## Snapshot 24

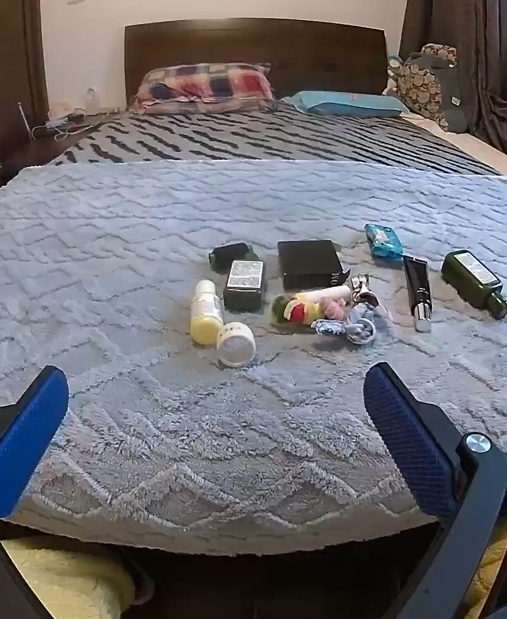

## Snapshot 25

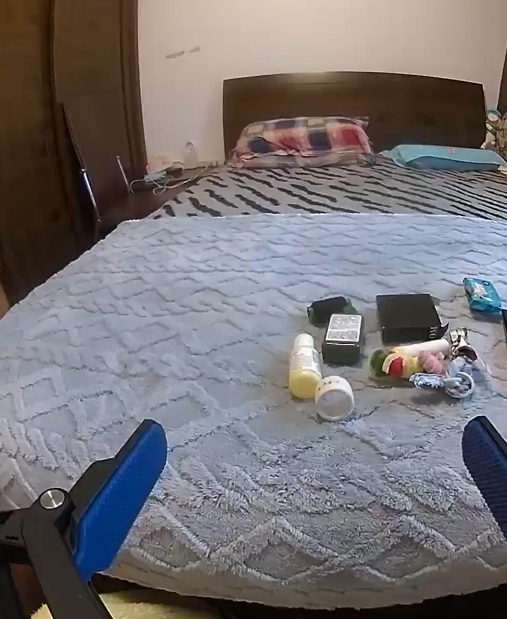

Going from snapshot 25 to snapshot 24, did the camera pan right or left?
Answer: right
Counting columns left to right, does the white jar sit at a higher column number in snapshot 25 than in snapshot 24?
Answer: yes
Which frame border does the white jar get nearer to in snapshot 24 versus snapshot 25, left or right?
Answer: left
